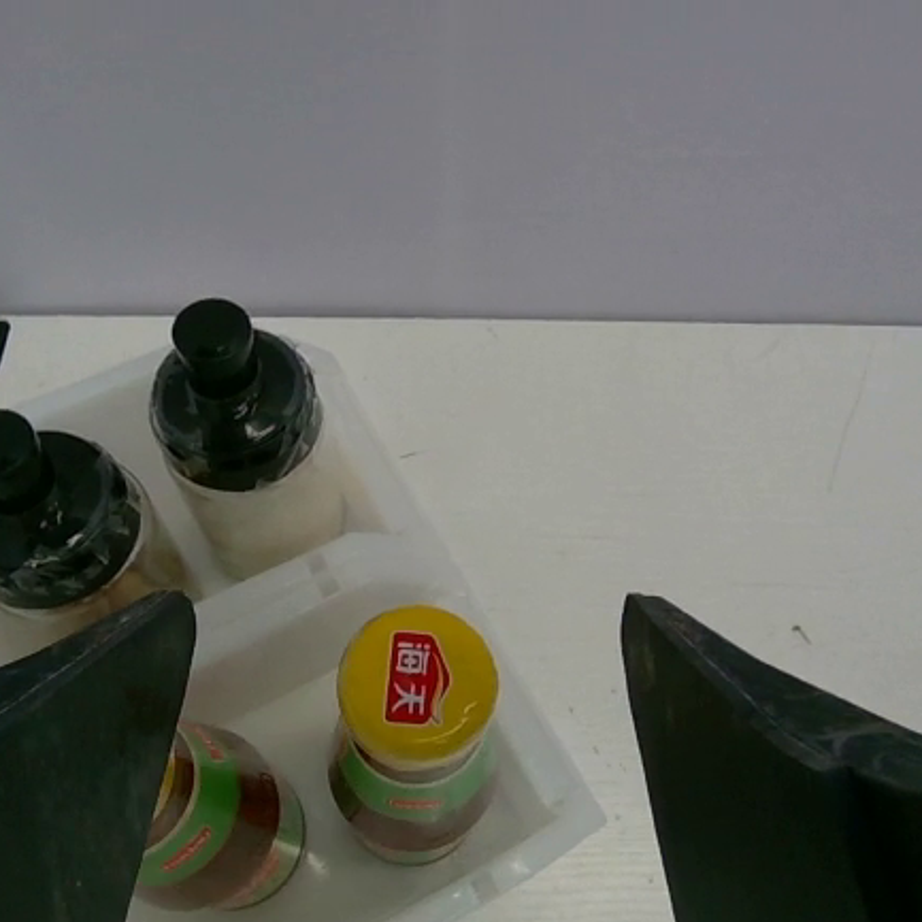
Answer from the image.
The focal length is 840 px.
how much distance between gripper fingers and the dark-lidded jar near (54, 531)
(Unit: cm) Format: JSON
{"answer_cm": 16.3}
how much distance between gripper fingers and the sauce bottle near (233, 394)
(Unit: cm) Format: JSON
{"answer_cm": 15.5}
